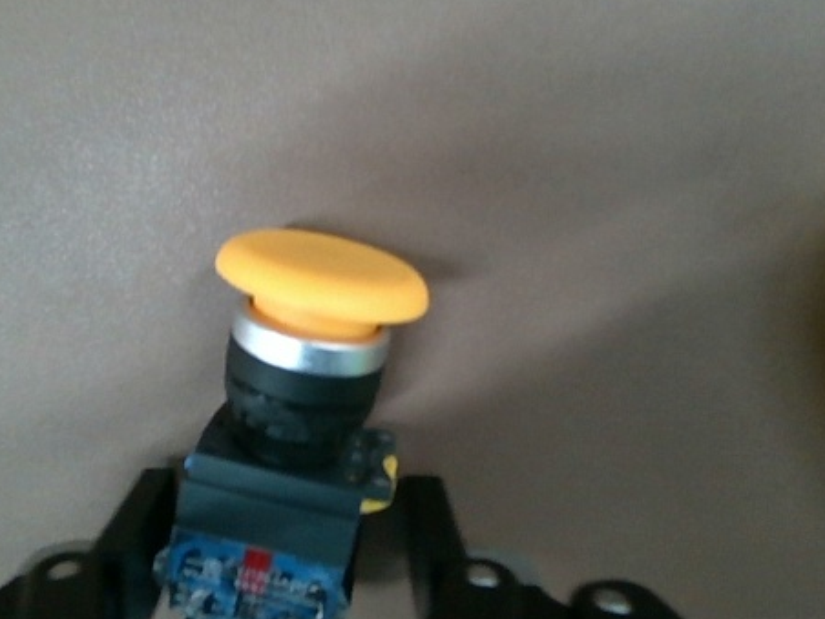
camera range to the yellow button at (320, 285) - 116 millimetres.
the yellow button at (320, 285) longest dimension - 36 millimetres.
